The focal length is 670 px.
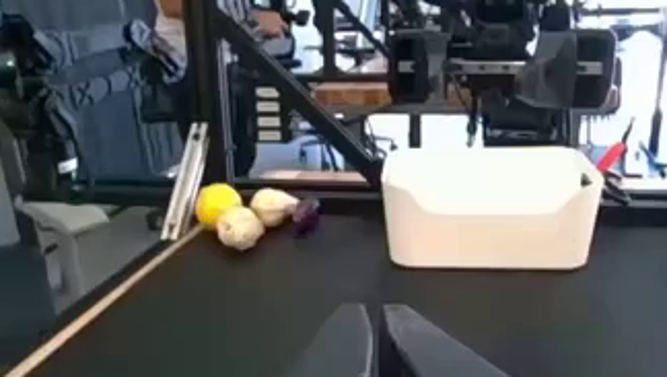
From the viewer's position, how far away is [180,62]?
1.182 meters

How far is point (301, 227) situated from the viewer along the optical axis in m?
0.738

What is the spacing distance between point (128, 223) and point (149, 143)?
0.385 metres

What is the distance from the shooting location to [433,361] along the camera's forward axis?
90 millimetres

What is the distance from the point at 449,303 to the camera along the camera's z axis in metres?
0.554

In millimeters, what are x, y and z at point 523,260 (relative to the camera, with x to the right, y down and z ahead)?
(174, 66, 615)

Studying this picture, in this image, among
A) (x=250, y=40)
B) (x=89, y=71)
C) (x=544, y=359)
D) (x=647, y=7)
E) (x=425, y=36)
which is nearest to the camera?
(x=544, y=359)

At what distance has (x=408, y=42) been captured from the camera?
1.918 feet

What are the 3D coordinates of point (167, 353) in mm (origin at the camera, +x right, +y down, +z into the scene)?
(-124, 123, 492)

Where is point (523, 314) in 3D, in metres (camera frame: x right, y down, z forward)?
(0.150, 0.100, 0.529)

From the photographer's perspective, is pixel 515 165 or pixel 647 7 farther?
pixel 647 7

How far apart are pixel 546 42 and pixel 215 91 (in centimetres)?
45.7

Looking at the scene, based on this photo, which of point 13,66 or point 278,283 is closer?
point 278,283

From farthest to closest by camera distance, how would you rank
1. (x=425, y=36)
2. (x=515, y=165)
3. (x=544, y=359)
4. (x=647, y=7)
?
(x=647, y=7) > (x=515, y=165) > (x=425, y=36) > (x=544, y=359)

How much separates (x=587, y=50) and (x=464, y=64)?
98 millimetres

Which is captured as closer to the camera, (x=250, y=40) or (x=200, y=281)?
(x=200, y=281)

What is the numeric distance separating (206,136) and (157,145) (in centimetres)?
39.8

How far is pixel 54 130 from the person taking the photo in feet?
3.195

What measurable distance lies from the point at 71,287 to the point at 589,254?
1368mm

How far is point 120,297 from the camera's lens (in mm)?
590

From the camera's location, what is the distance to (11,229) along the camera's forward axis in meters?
1.697

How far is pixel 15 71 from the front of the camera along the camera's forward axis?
917mm

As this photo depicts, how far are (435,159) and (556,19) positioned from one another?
7.18 inches
